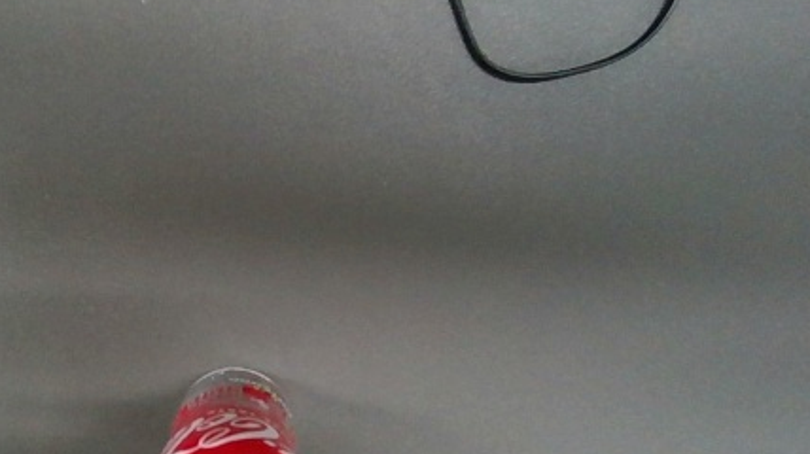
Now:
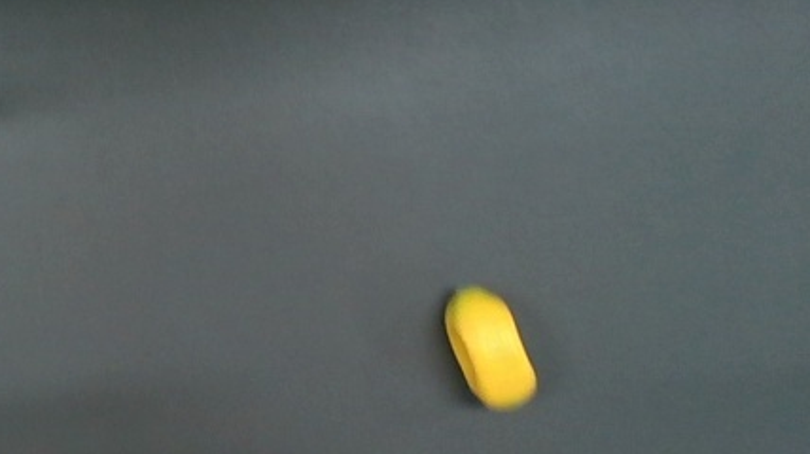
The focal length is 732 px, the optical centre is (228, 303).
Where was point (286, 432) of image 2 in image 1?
out of view
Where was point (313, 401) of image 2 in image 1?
out of view
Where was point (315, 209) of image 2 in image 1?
out of view
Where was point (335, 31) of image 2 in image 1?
[294, 376]
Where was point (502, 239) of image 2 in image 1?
out of view
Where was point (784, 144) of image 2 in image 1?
out of view
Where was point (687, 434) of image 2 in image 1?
out of view
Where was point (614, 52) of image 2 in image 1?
out of view
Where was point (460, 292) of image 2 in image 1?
out of view
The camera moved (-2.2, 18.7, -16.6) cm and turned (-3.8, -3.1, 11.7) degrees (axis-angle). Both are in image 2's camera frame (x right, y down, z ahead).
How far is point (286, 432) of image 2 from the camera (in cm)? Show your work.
In image 1: out of view, so can't triangulate
Depth by eye ~ 53.5 cm
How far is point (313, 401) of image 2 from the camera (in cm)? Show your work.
In image 1: out of view, so can't triangulate
Depth by eye ~ 53.1 cm
